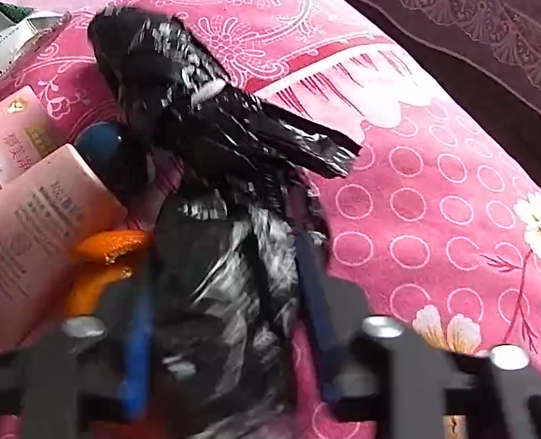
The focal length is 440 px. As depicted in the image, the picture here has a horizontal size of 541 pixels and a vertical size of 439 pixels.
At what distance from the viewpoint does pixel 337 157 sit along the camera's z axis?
0.425ft

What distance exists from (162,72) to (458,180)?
0.411 feet

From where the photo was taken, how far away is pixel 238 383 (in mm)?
90

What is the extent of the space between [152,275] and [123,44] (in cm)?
8.6

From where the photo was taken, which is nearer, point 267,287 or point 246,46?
point 267,287

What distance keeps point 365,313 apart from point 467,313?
73 mm

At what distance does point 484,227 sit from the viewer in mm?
160

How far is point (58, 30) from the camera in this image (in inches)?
7.11

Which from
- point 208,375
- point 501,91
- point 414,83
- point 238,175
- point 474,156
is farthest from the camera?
point 501,91

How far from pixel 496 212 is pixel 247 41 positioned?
0.148 metres

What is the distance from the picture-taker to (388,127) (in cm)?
18.3

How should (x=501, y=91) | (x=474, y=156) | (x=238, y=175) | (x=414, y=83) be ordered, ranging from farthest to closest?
(x=501, y=91) > (x=414, y=83) > (x=474, y=156) > (x=238, y=175)

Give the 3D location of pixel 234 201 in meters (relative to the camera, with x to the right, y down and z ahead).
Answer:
(-0.009, -0.005, 0.114)

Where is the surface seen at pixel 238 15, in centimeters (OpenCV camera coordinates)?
(-1.7, -11.2, 21.9)

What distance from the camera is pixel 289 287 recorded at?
0.103 m

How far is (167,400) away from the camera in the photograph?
0.087 meters

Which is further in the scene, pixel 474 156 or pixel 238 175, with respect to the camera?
pixel 474 156

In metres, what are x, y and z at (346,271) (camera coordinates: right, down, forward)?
(0.027, 0.019, 0.150)

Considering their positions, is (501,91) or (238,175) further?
(501,91)

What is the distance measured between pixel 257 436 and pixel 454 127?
166mm

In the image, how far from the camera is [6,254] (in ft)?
0.439

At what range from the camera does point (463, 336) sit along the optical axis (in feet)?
0.451

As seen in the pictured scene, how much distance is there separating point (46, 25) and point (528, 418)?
0.228 metres
